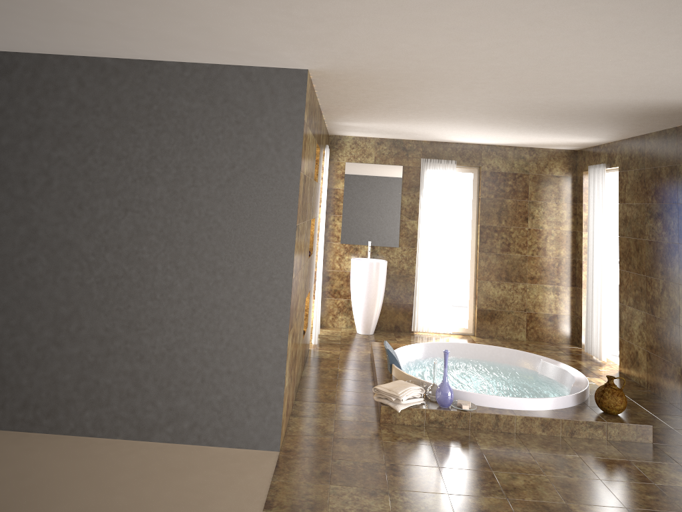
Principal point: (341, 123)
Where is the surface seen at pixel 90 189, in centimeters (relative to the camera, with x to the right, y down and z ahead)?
(-171, 45, 393)

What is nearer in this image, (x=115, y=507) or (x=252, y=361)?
(x=115, y=507)

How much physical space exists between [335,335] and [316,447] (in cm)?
327

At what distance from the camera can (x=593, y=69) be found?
3510mm

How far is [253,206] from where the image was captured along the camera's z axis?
3893mm

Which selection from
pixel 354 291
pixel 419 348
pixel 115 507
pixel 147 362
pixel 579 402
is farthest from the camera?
pixel 354 291

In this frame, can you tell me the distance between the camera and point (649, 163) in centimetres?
582

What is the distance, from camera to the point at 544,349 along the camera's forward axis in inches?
274

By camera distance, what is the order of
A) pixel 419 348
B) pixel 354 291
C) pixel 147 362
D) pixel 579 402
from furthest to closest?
pixel 354 291 → pixel 419 348 → pixel 579 402 → pixel 147 362

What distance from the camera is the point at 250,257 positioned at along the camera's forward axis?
3846 mm

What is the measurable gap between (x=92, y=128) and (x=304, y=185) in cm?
154

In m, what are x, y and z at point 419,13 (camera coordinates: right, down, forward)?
(0.37, -0.52, 2.72)

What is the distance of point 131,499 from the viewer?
2999mm

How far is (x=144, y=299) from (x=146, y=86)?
144 centimetres

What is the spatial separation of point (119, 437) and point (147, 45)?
2.52m

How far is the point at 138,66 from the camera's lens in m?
4.04

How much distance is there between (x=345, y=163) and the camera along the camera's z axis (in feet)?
25.4

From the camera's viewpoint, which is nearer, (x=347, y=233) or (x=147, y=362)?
(x=147, y=362)

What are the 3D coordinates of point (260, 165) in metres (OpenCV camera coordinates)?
(-0.55, 0.29, 3.93)

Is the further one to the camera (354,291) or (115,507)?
(354,291)

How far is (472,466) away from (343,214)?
4192 millimetres

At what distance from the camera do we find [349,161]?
7.75 m

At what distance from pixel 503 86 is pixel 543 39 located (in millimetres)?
1188
